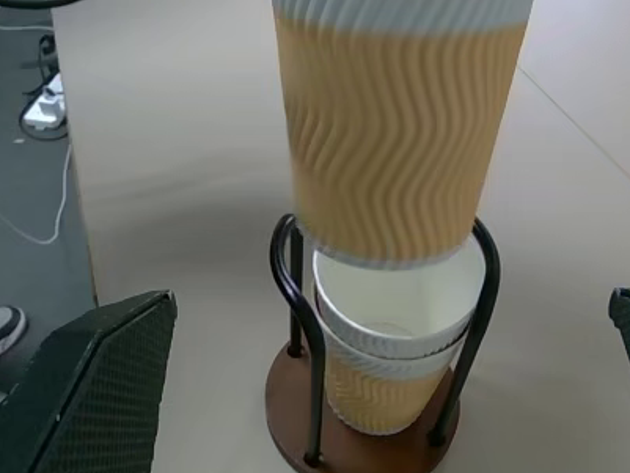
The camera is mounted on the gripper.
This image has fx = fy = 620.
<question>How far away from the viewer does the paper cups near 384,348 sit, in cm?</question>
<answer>approx. 23.8 cm</answer>
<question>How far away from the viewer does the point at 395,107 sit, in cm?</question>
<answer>approx. 15.5 cm</answer>
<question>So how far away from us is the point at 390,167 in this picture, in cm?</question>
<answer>approx. 16.6 cm</answer>
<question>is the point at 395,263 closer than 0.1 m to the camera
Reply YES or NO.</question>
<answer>NO</answer>
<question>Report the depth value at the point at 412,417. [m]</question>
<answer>approx. 0.302 m</answer>
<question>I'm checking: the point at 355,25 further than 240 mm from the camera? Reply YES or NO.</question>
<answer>NO</answer>
